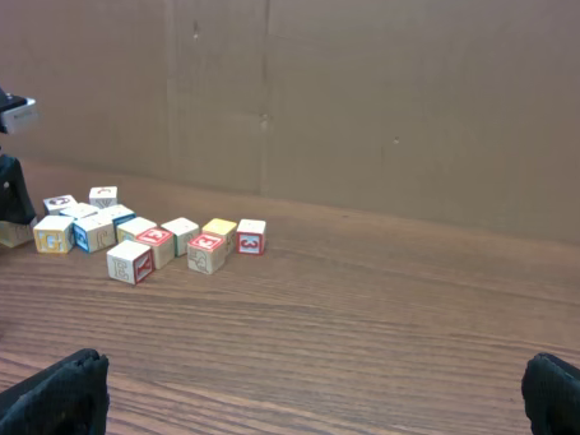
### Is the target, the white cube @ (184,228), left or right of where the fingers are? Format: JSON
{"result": "left"}

